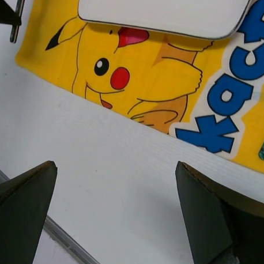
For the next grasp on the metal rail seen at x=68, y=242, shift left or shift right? Left
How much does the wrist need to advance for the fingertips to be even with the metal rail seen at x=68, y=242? 0.031 m
